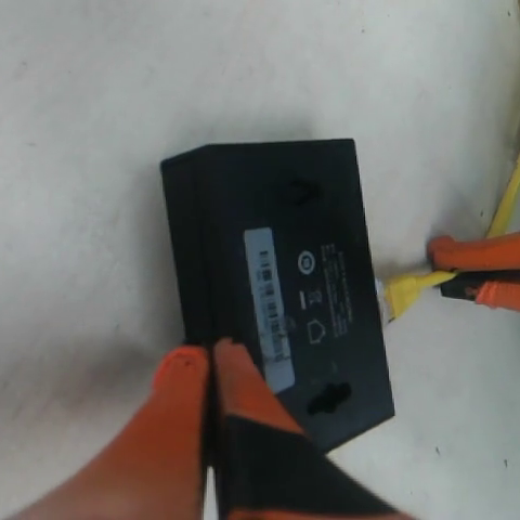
* **L/R of the black network box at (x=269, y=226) w.r.t. gripper:** right
* **tool tip to the black network box along axis:** 16 millimetres
